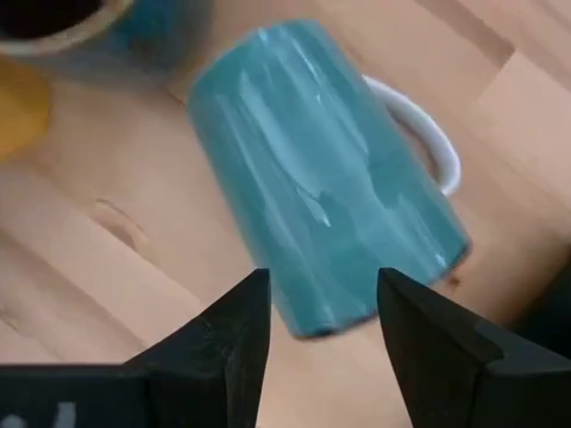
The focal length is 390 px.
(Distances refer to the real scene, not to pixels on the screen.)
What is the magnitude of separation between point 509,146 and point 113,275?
24.9 centimetres

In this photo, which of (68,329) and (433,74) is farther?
(68,329)

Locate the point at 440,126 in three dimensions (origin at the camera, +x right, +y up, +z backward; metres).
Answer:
(0.089, 0.050, -0.218)

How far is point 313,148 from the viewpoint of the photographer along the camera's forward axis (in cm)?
14.5

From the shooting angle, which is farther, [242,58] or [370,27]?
[370,27]

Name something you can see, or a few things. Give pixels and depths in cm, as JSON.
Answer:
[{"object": "teal mug", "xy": [324, 178], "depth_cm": 14.3}]

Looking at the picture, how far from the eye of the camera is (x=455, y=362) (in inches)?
2.54

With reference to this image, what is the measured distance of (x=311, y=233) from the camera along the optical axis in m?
0.143

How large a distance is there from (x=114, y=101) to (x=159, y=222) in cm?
7.7

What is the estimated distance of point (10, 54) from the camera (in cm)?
11.9

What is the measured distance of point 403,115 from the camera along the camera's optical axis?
0.217m

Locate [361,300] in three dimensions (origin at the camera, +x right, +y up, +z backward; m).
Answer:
(0.027, -0.031, -0.138)

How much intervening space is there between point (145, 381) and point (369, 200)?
0.118 metres

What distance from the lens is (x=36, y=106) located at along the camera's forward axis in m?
0.223

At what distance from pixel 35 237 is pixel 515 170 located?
29.4 cm

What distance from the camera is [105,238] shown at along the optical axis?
0.239 m

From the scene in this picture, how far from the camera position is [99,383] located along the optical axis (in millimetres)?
34

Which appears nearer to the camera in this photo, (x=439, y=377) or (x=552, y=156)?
(x=439, y=377)
